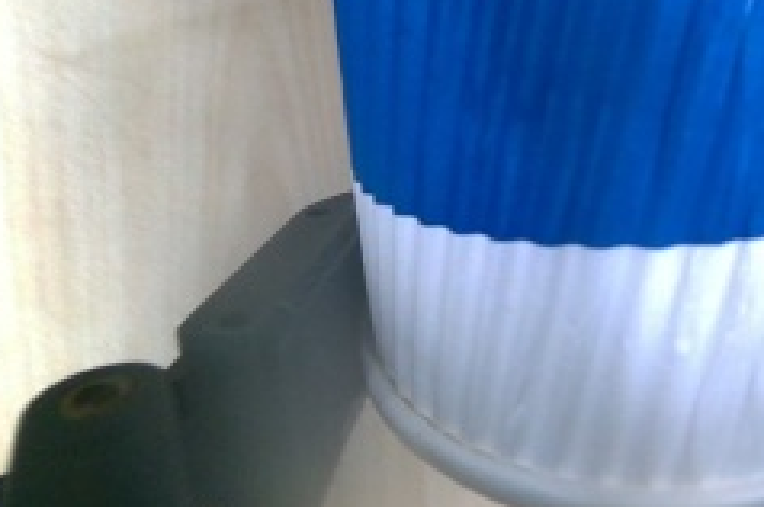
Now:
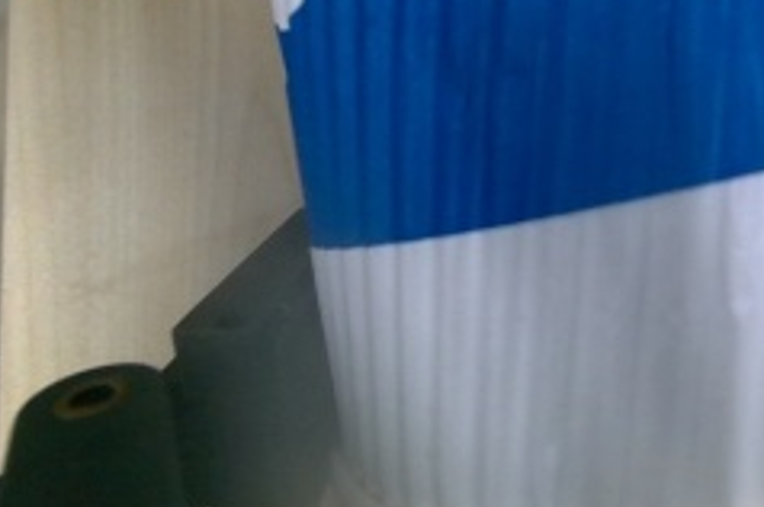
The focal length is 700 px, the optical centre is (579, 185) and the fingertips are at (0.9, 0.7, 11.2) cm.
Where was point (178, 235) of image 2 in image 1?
[154, 16]
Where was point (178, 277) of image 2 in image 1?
[155, 60]
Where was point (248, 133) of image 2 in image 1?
out of view
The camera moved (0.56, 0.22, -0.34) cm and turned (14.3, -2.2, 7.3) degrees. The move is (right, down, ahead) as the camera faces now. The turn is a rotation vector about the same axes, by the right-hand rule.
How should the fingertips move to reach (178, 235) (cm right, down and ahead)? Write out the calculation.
In image 1: (154, 16)
Lens distortion: small
With the camera's turn undone = (154, 16) rotated by (-14.3, 2.2, -7.3) degrees = (191, 246)
Parallax in x = 191 - 178 = 13 px
Pixels from centre = 191 - 579 = -388 px
Depth = (focal length * move right - pixels from centre * move ahead) / parallax = (700 * 0.56 - (-388) * (-0.34)) / 13 = (392 - 131.92) / 13 = 260.08 / 13 = 20.0 cm
Right of the camera: about -11.6 cm
Down from the camera: about 1.5 cm
Offset = (right, down, depth) - fingertips = (-11.6, 1.5, 20.0) - (0.9, 0.7, 11.2) = (-12.5, 0.8, 8.8) cm
If I closed now, would that point be between the fingertips? no
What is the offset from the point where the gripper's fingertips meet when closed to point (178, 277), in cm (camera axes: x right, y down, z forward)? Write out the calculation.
In image 1: (155, 60)
Lens distortion: small
With the camera's turn undone = (155, 60) rotated by (-14.3, 2.2, -7.3) degrees = (191, 288)
Parallax in x = 191 - 178 = 13 px
Pixels from centre = 191 - 579 = -388 px
Depth = (focal length * move right - pixels from centre * move ahead) / parallax = (700 * 0.56 - (-388) * (-0.34)) / 13 = (392 - 131.92) / 13 = 260.08 / 13 = 20.0 cm
Right of the camera: about -11.6 cm
Down from the camera: about 2.7 cm
Offset = (right, down, depth) - fingertips = (-11.6, 2.7, 20.0) - (0.9, 0.7, 11.2) = (-12.5, 2.0, 8.8) cm
If I closed now, would that point be between the fingertips? no
